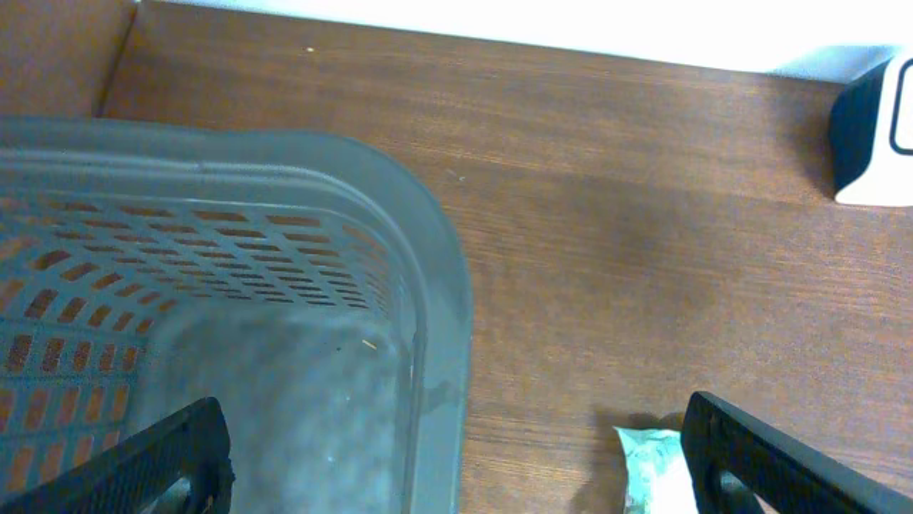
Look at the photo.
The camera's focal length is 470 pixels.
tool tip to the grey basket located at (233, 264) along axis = 20.1 cm
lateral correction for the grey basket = left 14.9 cm
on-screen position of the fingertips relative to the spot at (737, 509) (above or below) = above
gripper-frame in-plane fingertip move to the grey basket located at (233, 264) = left 14.9 cm; down 6.6 cm
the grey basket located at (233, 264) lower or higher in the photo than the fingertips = higher
